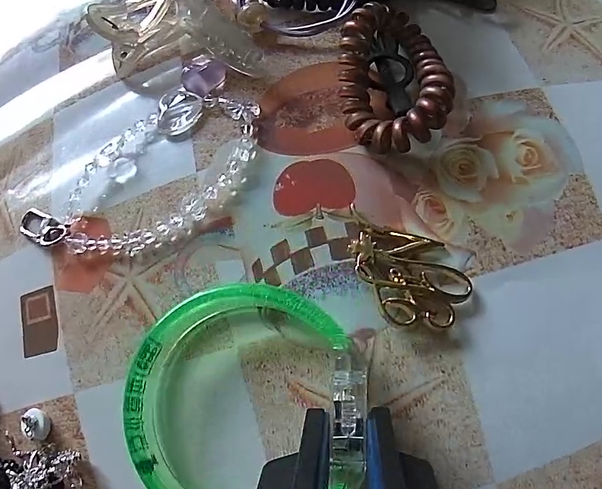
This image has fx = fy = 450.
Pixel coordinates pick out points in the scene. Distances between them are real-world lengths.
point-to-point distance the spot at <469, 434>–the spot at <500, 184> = 3.3 in
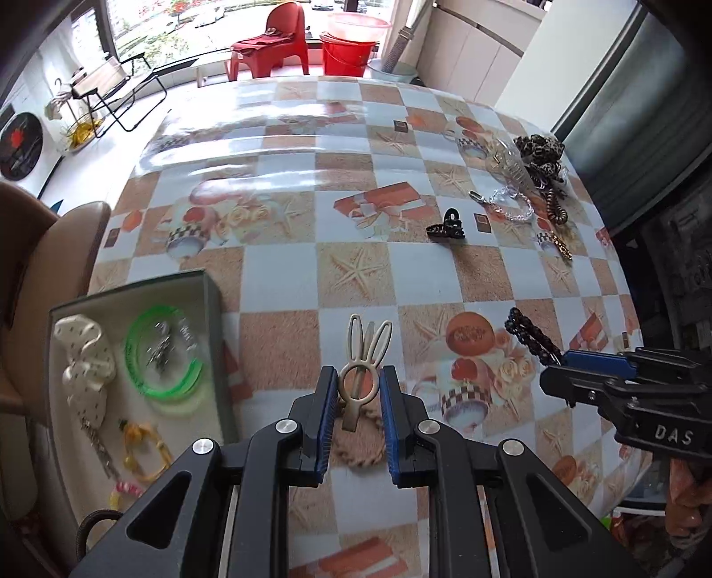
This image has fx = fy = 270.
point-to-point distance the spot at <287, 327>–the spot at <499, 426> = 8.3 in
